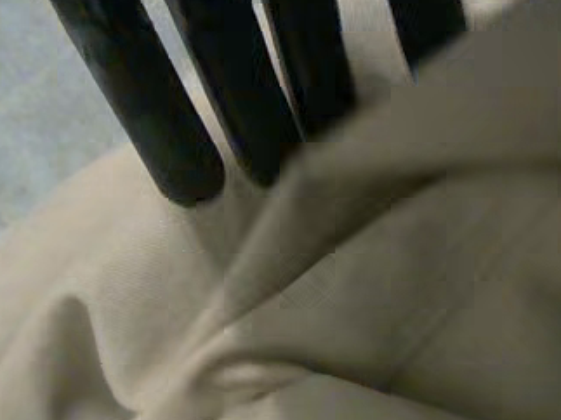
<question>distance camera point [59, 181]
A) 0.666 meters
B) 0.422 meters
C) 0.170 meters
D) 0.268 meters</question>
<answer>A</answer>
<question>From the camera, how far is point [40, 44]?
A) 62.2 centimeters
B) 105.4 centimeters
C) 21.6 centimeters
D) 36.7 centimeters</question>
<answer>A</answer>
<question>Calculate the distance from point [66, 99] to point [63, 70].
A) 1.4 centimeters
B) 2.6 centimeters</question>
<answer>B</answer>
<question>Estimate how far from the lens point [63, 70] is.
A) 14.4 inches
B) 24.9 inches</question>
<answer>B</answer>
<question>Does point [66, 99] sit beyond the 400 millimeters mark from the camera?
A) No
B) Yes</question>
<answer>B</answer>
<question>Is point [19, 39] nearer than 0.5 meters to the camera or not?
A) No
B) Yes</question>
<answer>A</answer>
